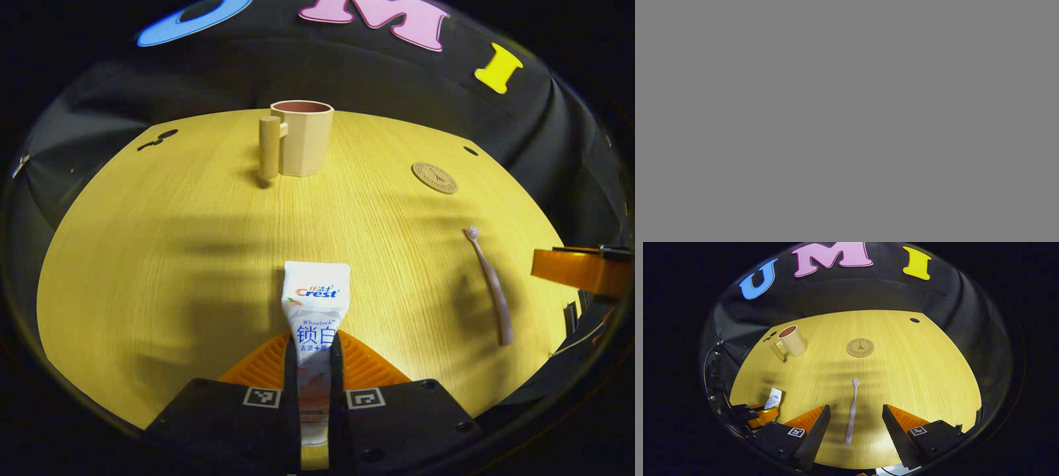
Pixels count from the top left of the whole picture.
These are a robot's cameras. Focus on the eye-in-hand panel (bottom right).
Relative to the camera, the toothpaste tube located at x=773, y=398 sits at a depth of 21.2 centimetres.
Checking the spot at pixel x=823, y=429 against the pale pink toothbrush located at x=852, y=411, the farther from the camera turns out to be the pale pink toothbrush located at x=852, y=411.
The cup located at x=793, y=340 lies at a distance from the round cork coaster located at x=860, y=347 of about 21.9 centimetres.
